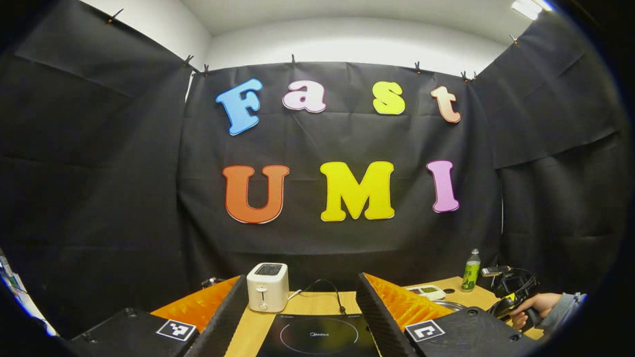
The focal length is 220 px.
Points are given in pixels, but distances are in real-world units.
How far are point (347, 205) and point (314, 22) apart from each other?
2.050m

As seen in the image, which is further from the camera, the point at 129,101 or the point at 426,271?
the point at 426,271

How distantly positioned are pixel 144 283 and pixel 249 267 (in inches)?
19.57

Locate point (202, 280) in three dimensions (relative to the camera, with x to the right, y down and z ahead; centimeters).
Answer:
(-55.7, 56.7, 85.7)

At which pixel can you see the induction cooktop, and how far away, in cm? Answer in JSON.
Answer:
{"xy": [317, 347], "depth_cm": 36.6}

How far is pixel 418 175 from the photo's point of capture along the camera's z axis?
98.2 cm

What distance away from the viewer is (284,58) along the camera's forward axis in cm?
112.8

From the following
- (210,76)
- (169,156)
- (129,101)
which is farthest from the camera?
(210,76)

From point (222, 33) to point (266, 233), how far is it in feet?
7.445

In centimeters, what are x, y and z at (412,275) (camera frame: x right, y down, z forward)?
(46.0, 51.9, 88.4)

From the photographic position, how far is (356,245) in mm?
916

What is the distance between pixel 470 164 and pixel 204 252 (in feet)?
4.755

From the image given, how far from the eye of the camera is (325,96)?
1.045 meters

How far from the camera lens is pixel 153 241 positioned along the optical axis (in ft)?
2.280

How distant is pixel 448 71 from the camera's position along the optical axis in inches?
46.94

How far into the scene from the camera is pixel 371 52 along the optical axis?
154.5 cm

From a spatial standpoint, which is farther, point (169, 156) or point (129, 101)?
point (169, 156)

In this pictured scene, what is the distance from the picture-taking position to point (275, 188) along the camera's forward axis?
961 millimetres
